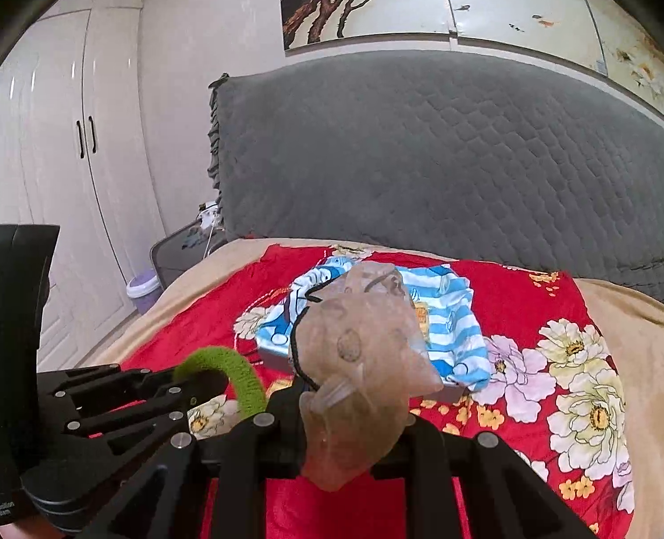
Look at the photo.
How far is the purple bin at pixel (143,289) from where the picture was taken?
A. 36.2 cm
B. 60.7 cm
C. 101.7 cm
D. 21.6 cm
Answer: C. 101.7 cm
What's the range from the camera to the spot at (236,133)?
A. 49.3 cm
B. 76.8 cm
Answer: B. 76.8 cm
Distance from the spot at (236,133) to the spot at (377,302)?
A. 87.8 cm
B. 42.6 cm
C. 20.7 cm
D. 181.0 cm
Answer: A. 87.8 cm
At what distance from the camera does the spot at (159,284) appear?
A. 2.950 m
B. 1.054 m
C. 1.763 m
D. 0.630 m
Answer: B. 1.054 m
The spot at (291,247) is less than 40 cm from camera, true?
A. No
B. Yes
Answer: A. No
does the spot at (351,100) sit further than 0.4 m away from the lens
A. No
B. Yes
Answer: B. Yes
